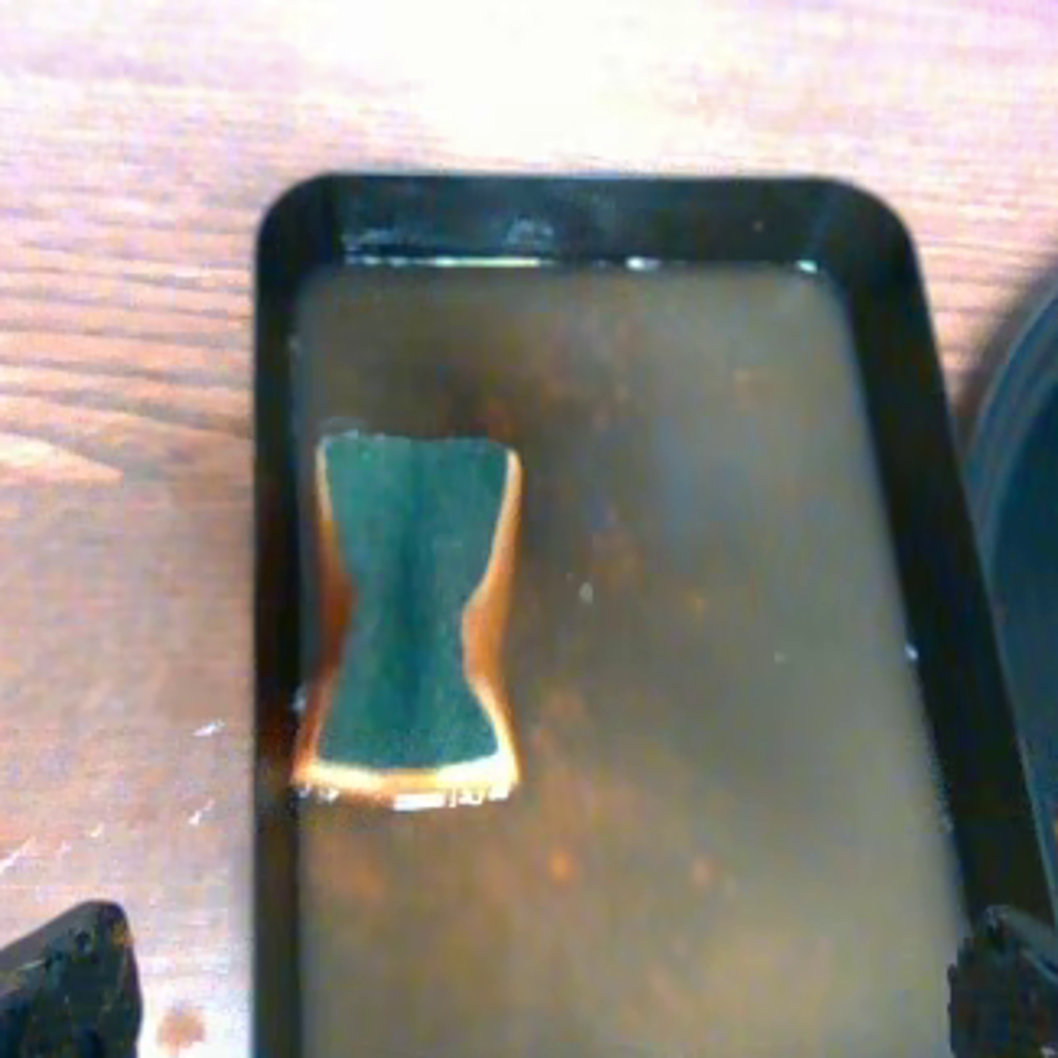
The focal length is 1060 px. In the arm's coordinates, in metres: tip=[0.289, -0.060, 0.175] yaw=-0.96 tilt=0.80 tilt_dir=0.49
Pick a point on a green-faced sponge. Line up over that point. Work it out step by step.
Green-faced sponge: pixel (405, 721)
Where the gripper would land: (452, 961)
Gap right in the image ≈ -0.015 m
Gap up in the image ≈ 0.053 m
Image right, in the arm's axes = (cos(yaw), sin(yaw)) = (cos(-0.96), sin(-0.96)) = (0.574, -0.819)
Image up, in the arm's axes = (-sin(yaw), cos(yaw)) = (0.819, 0.574)
Move = gap right * image right + gap up * image up = -0.015 * (0.574, -0.819) + 0.053 * (0.819, 0.574) = (0.035, 0.043) m
Goal = tip + move = (0.289, -0.060) + (0.035, 0.043) = (0.324, -0.017) m
Distance to move = sqrt(0.035^2 + 0.043^2) = 0.055 m
Lined up before the move (within 0.02 m)? 0.055 >= 0.02, so no
